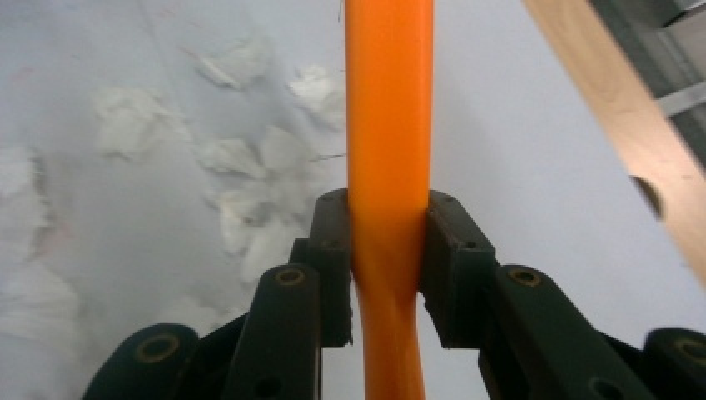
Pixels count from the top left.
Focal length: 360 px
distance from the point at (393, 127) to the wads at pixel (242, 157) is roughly 17.4 centimetres
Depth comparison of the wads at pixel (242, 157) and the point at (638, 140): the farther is the point at (638, 140).
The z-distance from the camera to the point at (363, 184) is 9.0 centimetres.
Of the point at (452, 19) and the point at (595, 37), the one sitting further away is the point at (595, 37).
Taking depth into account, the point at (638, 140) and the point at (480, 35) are 17.8 centimetres apart.
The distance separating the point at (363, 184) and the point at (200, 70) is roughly 21.0 centimetres.
